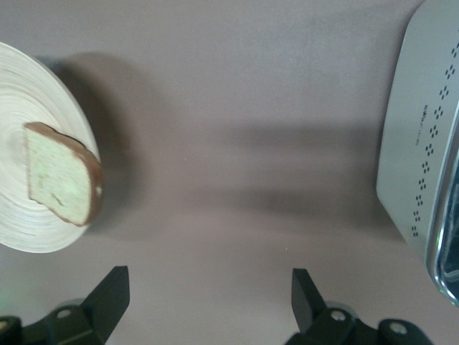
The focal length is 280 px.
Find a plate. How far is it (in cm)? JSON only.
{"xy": [34, 95], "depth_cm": 39.2}
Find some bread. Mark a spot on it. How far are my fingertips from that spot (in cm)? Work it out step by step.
Where the fingertips would meet: pixel (213, 274), depth ≈ 16.4 cm
Bread: pixel (66, 176), depth ≈ 36.0 cm
Forward = object depth - fingertip depth = 36.0 - 16.4 = 19.6 cm
Right of the fingertips ≈ -20.5 cm
Down from the fingertips ≈ -5.6 cm
Straight-line distance = √(forward² + right² + down²) = √(19.6² + (-20.5)² + (-5.6)²) = 28.9 cm
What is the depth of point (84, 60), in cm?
40.7
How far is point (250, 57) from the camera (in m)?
0.350
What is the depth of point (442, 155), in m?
0.181
